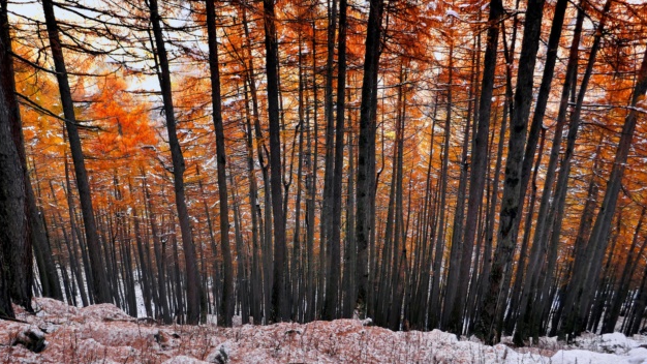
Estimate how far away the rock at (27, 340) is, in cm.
368.7
